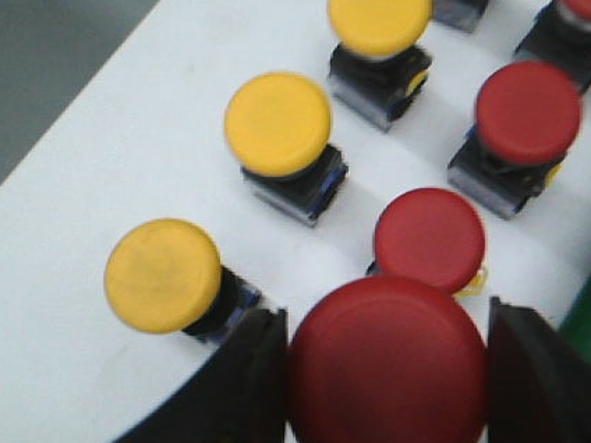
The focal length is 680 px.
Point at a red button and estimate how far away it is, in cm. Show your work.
Pixel: (388, 354)
Edges: (289, 384), (484, 384)
Apparent span = 484 - 289 = 195 px
Physical span: about 3.5 cm
Depth = focal length * physical span / apparent span = 680 * 3.5 / 195 = 12.2 cm
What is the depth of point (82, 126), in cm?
31.9
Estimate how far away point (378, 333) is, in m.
0.124
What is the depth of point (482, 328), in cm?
29.2
